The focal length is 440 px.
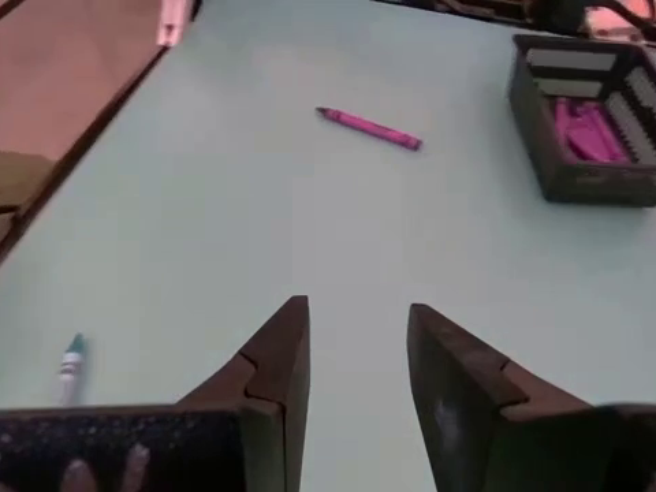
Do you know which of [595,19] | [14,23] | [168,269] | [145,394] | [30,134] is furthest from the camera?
[14,23]

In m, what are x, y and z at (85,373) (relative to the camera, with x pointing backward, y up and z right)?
(-0.229, -0.067, -0.128)

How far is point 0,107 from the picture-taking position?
161.9 centimetres

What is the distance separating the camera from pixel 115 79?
177.2 centimetres

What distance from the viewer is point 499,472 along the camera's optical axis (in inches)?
2.46

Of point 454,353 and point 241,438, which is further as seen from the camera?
point 454,353

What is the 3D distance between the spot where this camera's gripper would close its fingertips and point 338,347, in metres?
0.146

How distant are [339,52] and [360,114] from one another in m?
0.092

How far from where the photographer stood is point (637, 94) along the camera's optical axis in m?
0.362

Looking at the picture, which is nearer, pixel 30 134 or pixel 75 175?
pixel 75 175

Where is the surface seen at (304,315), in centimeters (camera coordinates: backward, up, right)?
(-9.5, -1.5, -0.5)

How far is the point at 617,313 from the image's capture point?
277mm

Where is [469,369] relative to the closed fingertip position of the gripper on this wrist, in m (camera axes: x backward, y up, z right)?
(0.038, -0.001, 0.014)

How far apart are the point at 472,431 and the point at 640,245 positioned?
31.4 cm

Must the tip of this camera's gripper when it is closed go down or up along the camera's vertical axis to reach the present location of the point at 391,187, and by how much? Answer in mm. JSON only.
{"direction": "up", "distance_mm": 62}

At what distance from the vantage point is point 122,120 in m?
0.351

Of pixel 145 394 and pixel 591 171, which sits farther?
pixel 591 171

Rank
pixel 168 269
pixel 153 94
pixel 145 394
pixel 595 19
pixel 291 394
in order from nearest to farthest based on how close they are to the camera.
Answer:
pixel 291 394
pixel 145 394
pixel 168 269
pixel 153 94
pixel 595 19

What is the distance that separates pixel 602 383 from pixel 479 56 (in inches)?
12.88

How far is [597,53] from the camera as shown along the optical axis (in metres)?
0.372

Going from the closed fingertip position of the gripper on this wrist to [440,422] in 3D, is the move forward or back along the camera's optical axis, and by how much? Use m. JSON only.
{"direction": "back", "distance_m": 0.028}

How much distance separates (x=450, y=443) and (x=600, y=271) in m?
0.271

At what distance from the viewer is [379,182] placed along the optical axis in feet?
1.085

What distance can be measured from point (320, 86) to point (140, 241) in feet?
0.690

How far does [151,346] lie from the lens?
242 mm

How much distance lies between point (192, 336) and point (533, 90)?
0.299 m

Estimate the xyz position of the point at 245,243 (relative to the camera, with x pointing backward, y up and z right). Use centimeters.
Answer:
(-28.9, 0.1, -5.4)
